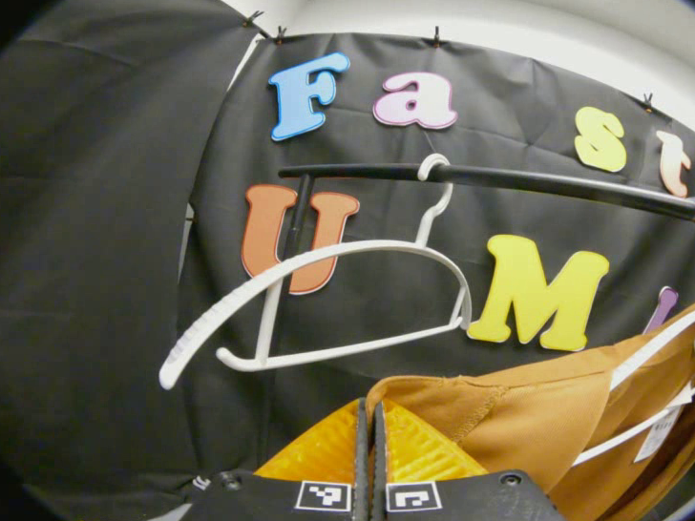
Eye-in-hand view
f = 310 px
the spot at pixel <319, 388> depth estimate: 27.8 in
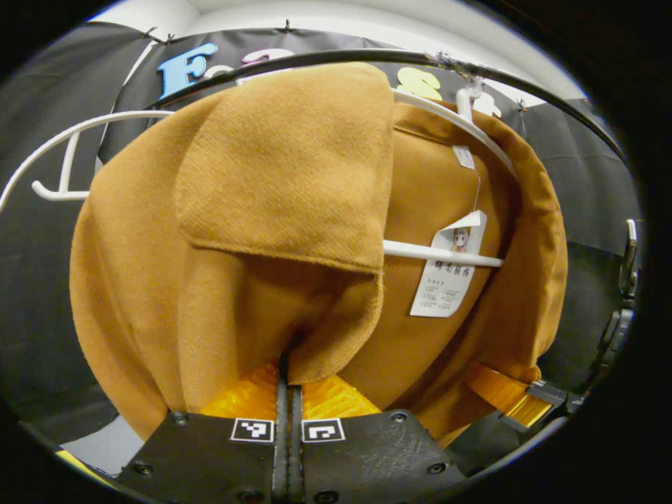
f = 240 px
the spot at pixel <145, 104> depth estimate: 17.9 in
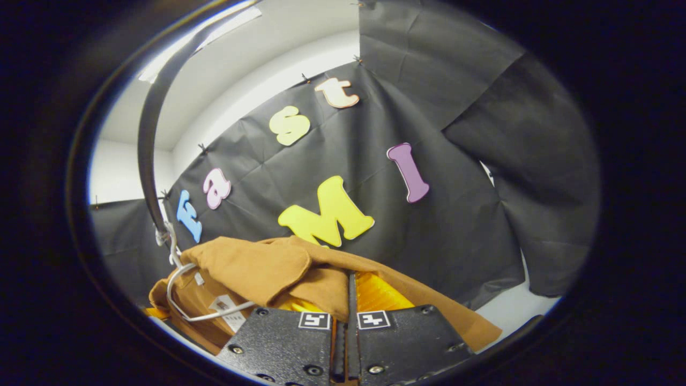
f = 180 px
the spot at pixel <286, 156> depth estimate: 31.1 in
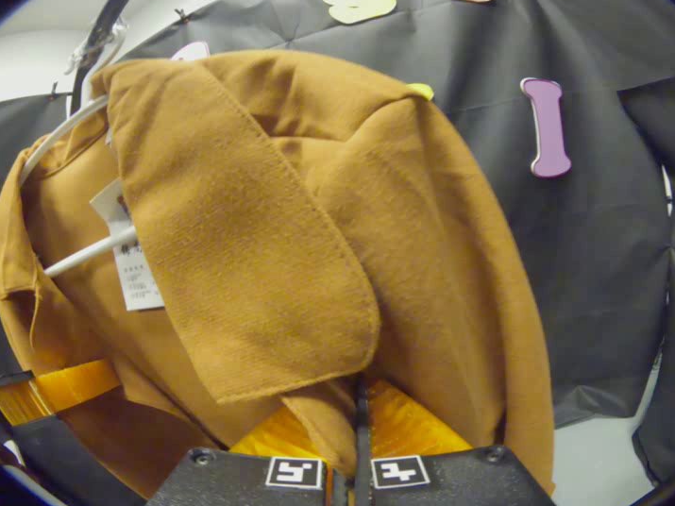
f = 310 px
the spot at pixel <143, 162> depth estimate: 3.9 in
